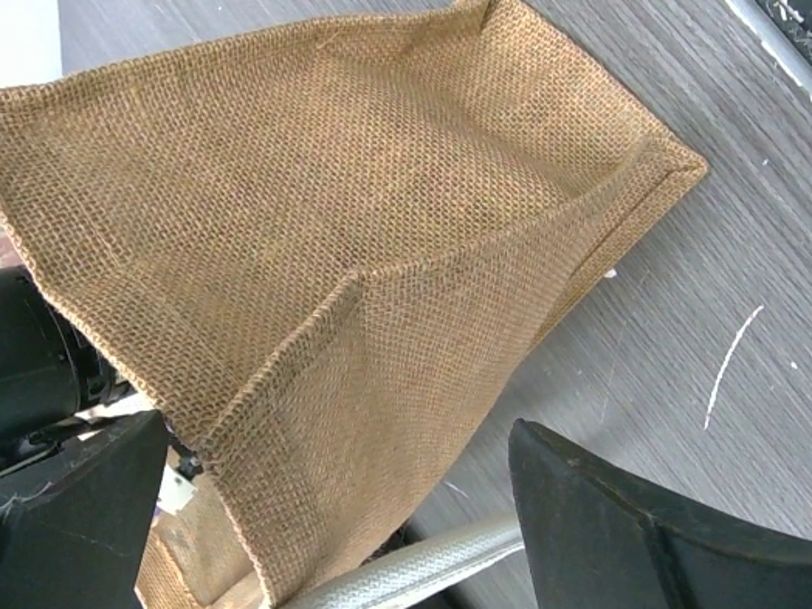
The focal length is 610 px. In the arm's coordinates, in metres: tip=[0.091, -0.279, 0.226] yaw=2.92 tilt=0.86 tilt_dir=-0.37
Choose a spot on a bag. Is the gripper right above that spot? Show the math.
Bag: pixel (316, 227)
Spot straight below the gripper: (728, 165)
Gap right in the picture ≈ -0.069 m
Gap up in the picture ≈ 0.004 m
Picture right, in the arm's axes = (cos(yaw), sin(yaw)) = (cos(2.92), sin(2.92)) = (-0.976, 0.220)
Picture up, in the arm's axes = (-sin(yaw), cos(yaw)) = (-0.220, -0.976)
Move = gap right × picture right + gap up × picture up = -0.069 × (-0.976, 0.220) + 0.004 × (-0.220, -0.976) = (0.066, -0.019) m
Target = tip + move = (0.091, -0.279) + (0.066, -0.019) = (0.157, -0.298) m
Length of the move = √(0.066² + (-0.019)²) = 0.069 m
Lined up (within 0.02 m)? 0.069 ≥ 0.02, so no
